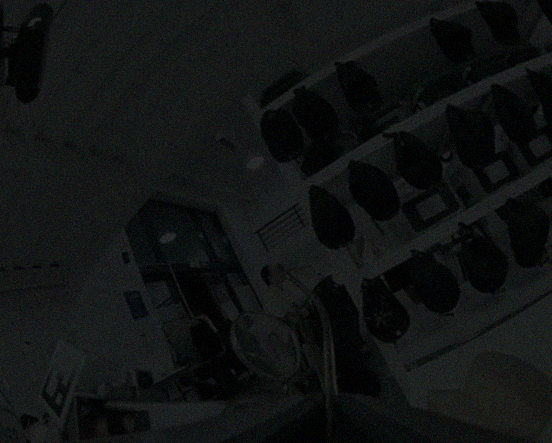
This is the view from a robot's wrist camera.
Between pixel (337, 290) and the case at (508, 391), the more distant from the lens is pixel (337, 290).
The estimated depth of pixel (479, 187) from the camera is 2.7 ft.
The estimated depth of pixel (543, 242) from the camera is 1.7 ft.
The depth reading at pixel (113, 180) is 6.8 ft.
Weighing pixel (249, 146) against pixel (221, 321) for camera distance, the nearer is pixel (221, 321).
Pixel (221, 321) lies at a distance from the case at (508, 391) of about 16.0 ft.
